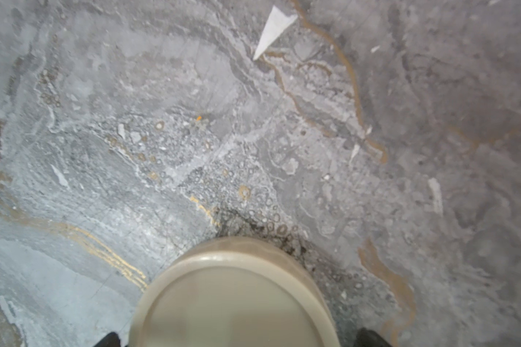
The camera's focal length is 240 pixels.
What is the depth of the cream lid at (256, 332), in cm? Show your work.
Actual size ≈ 7.0 cm
Edge pixels: (129, 332), (336, 332)
Apparent size = 336 − 129 = 207 px
Distance = focal length × actual size / apparent size = 240 × 7.0 / 207 = 8.1 cm
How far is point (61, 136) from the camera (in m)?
0.117
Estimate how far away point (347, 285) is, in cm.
9.8
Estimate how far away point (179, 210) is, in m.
0.109
